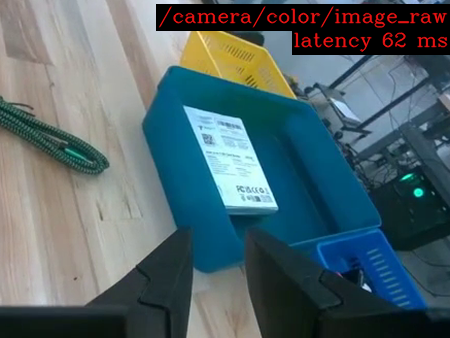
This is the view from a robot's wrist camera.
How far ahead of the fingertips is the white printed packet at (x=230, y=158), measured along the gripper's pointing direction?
roughly 8.9 inches

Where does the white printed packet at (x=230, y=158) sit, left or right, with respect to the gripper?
right

